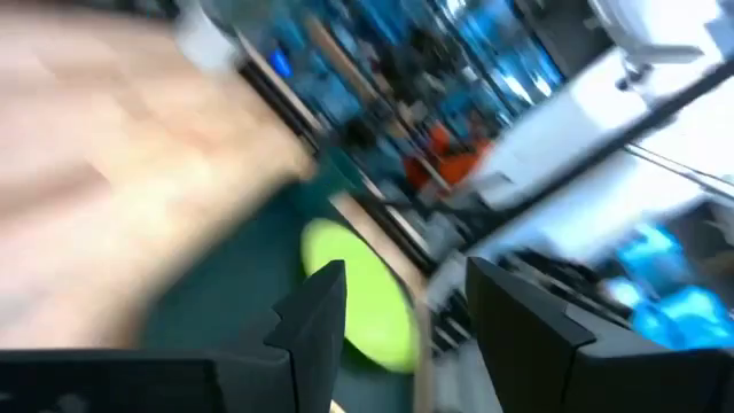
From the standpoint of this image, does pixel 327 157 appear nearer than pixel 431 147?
Yes

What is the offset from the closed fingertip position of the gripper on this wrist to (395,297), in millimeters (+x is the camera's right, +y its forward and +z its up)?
(33, 553, -137)

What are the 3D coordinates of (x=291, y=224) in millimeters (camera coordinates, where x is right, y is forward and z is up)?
(-121, 569, -21)

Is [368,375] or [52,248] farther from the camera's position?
[368,375]

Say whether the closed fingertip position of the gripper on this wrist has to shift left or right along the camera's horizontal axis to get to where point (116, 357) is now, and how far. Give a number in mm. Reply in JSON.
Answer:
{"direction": "left", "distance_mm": 35}

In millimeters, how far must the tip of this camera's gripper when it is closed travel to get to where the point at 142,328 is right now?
290

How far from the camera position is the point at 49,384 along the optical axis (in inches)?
1.42

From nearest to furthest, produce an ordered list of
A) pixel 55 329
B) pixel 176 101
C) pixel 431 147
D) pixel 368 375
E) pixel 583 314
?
1. pixel 583 314
2. pixel 55 329
3. pixel 368 375
4. pixel 176 101
5. pixel 431 147

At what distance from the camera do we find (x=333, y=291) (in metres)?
0.083

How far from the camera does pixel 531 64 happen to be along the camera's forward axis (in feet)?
10.746

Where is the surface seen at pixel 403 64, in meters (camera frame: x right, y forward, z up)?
(0.054, 0.620, 0.243)

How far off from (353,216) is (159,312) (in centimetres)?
48.4

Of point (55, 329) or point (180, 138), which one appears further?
point (180, 138)

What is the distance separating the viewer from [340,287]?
89mm

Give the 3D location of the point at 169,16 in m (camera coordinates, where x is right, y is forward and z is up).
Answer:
(-0.357, 0.651, 0.343)

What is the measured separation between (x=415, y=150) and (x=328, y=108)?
939 mm

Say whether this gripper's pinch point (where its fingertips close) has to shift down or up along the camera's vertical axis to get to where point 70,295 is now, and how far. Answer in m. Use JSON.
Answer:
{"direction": "down", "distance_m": 0.046}

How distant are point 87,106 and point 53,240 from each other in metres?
0.186

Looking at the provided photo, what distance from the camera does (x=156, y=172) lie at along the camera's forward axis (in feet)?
1.390

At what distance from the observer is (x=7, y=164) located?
0.989ft

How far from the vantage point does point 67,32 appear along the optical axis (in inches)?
17.58

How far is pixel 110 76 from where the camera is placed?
0.460m

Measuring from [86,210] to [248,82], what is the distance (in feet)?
1.721

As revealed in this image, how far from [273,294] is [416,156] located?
2.224 metres

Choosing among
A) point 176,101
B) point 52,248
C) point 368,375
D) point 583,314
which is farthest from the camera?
point 176,101

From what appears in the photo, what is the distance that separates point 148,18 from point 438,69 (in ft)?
1.620

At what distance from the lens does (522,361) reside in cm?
7.4
